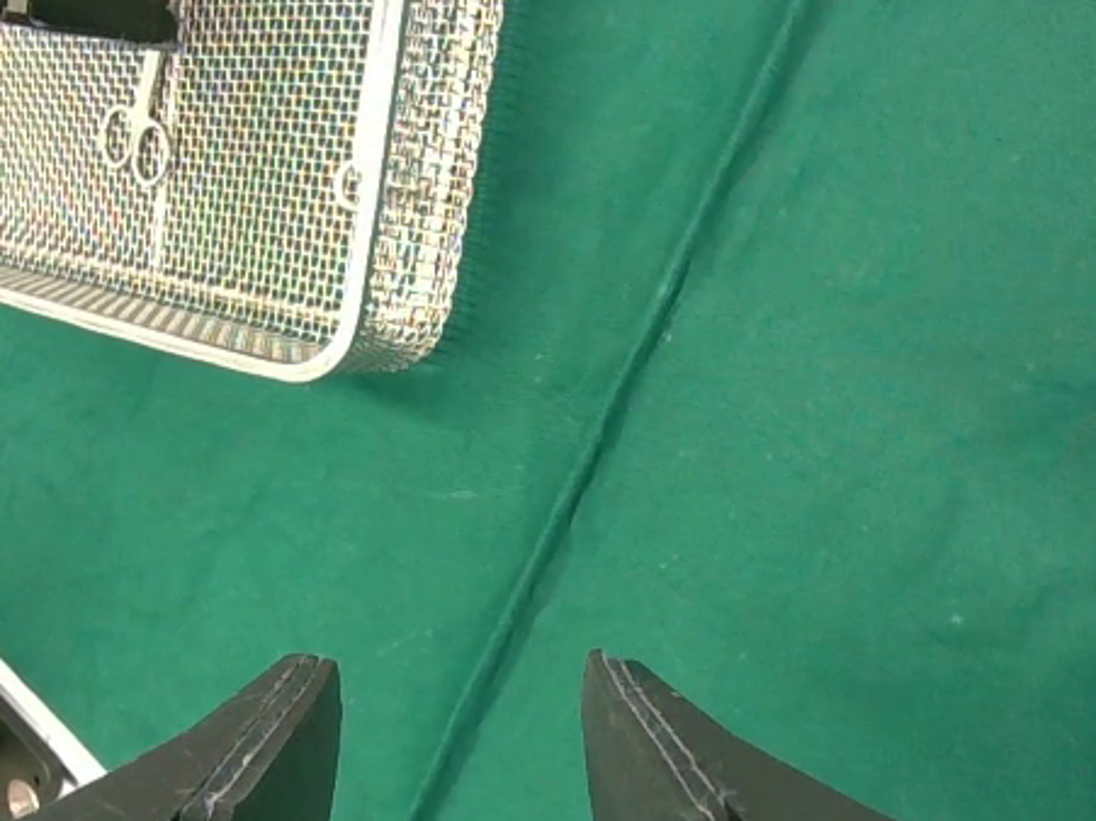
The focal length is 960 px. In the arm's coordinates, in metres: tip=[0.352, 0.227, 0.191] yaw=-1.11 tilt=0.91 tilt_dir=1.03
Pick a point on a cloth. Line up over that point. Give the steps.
Cloth: pixel (859, 329)
Where the gripper would land: (783, 535)
Offset right in the image ≈ 0.020 m
Offset up in the image ≈ 0.063 m
Image right, in the arm's axes = (cos(yaw), sin(yaw)) = (cos(-1.11), sin(-1.11)) = (0.445, -0.896)
Image up, in the arm's axes = (-sin(yaw), cos(yaw)) = (0.896, 0.445)
Move = offset right × image right + offset up × image up = 0.020 × (0.445, -0.896) + 0.063 × (0.896, 0.445) = (0.065, 0.010) m
Target = tip + move = (0.352, 0.227) + (0.065, 0.010) = (0.417, 0.237) m
Distance to move = √(0.065² + 0.010²) = 0.066 m
Lined up already (within 0.02 m)? 0.066 ≥ 0.02, so no
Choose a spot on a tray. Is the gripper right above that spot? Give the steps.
Tray: pixel (443, 156)
Where the gripper would land: (783, 535)
Offset right in the image ≈ -0.109 m
Offset up in the image ≈ 0.123 m
Image right, in the arm's axes = (cos(yaw), sin(yaw)) = (cos(-1.11), sin(-1.11)) = (0.445, -0.896)
Image up, in the arm's axes = (-sin(yaw), cos(yaw)) = (0.896, 0.445)
Move = offset right × image right + offset up × image up = -0.109 × (0.445, -0.896) + 0.123 × (0.896, 0.445) = (0.062, 0.152) m
Target = tip + move = (0.352, 0.227) + (0.062, 0.152) = (0.414, 0.379) m
Distance to move = √(0.062² + 0.152²) = 0.164 m
Lined up (within 0.02 m)? 0.164 ≥ 0.02, so no
